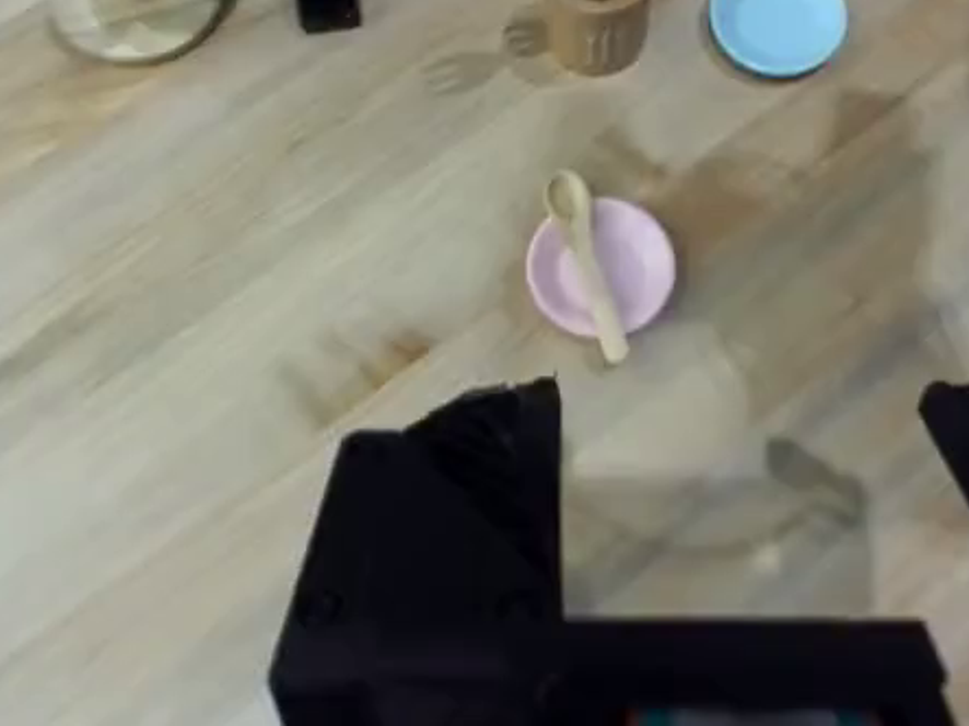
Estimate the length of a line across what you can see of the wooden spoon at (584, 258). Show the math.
Real size ≈ 11.1 cm
Edge pixels: (560, 171), (615, 364)
Size in pixels = √((615 - 560)² + (364 - 171)²) = 201 px
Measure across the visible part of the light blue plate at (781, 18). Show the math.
Real size ≈ 8.2 cm
Edge pixels: (707, 18), (847, 18)
Size in pixels = 847 - 707 = 140 px
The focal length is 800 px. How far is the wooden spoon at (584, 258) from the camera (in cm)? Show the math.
Depth = focal length × real size / size in pixels = 800 × 11.1 / 201 = 44.2 cm
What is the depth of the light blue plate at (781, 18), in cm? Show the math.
Depth = focal length × real size / size in pixels = 800 × 8.2 / 140 = 46.9 cm
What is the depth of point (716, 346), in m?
0.427
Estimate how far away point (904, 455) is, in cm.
41.4
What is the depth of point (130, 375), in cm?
41.9
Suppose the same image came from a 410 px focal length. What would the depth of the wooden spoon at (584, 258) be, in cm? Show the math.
Depth = focal length × real size / size in pixels = 410 × 11.1 / 201 = 22.6 cm
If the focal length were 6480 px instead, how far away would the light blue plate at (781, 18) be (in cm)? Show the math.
Depth = focal length × real size / size in pixels = 6480 × 8.2 / 140 = 379.5 cm
